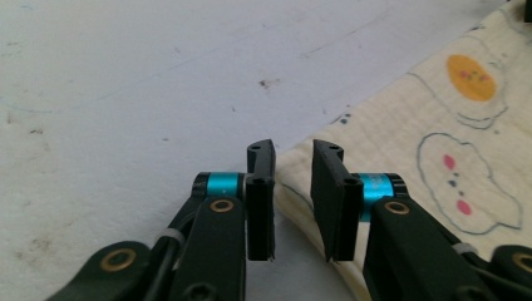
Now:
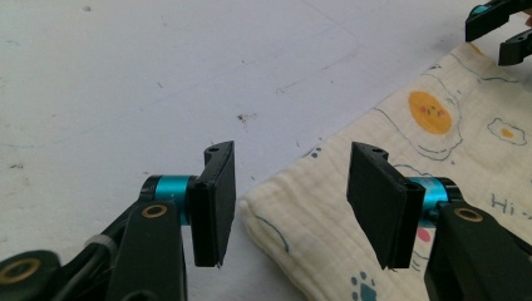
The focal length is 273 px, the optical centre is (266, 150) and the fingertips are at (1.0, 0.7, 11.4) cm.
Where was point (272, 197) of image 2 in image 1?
[298, 165]
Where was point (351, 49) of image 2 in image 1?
[381, 12]
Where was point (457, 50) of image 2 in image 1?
[504, 8]
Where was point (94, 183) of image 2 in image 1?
[114, 150]
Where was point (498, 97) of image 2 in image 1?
out of view
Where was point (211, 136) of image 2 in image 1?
[232, 102]
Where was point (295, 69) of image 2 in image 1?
[320, 33]
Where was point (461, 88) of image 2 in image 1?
[506, 51]
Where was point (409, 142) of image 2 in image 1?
[447, 109]
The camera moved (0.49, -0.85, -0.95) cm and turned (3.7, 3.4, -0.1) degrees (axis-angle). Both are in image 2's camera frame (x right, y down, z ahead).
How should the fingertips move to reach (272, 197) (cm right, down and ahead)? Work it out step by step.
Same point in image 1: (298, 165)
Lens distortion: small
Corrected for the turn = (298, 165) rotated by (-3.7, -3.4, 0.1) degrees = (282, 183)
Shift in y = 183 - 197 = -14 px
Pixels from centre = 183 - 150 = 33 px
Depth = (focal length * move down - pixels from centre * move ahead) / shift = (273 * (-0.85) - 33 * (-0.95)) / (-14) = (-232.05 - (-31.35)) / (-14) = -200.7 / (-14) = 14.3 cm
Right of the camera = (x - centre x) * depth / focal length = (272 - 266) * 14.3 / 273 = 0.3 cm
Down from the camera = (y - centre y) * depth / focal length = (197 - 150) * 14.3 / 273 = 2.5 cm
Offset = (right, down, depth) - fingertips = (0.3, 2.5, 14.3) - (1.0, 0.7, 11.4) = (-0.7, 1.8, 2.9) cm
Would the fingertips close on that exact spot? no
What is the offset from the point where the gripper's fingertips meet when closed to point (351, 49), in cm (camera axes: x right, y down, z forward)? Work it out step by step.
Same point in image 1: (381, 12)
Lens distortion: small
Corrected for the turn = (381, 12) rotated by (-3.7, -3.4, 0.1) degrees = (360, 36)
Shift in y = 36 - 49 = -13 px
Pixels from centre = 36 - 150 = -114 px
Depth = (focal length * move down - pixels from centre * move ahead) / shift = (273 * (-0.85) - (-114) * (-0.95)) / (-13) = (-232.05 - 108.3) / (-13) = -340.35 / (-13) = 26.2 cm
Right of the camera ≈ 8.3 cm
Down from the camera ≈ -9.8 cm
Offset = (right, down, depth) - fingertips = (8.3, -9.8, 26.2) - (1.0, 0.7, 11.4) = (7.3, -10.5, 14.8) cm
Would the fingertips close on that exact spot? no
